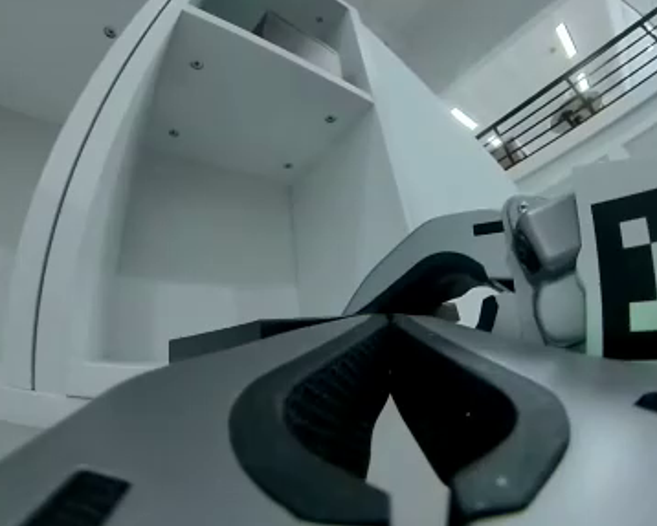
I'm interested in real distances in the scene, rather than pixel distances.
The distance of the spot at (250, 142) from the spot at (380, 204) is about twenty-four centimetres.
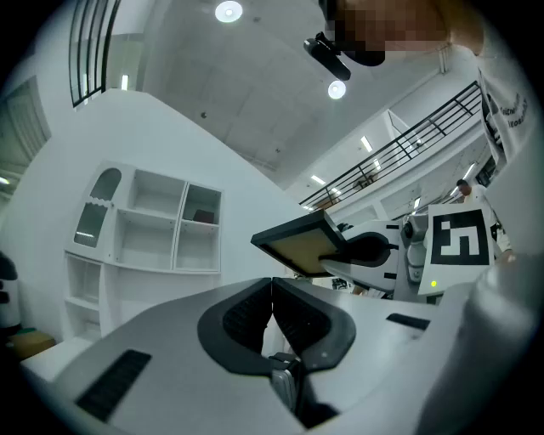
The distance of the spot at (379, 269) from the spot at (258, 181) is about one hundred ninety-nine centimetres.
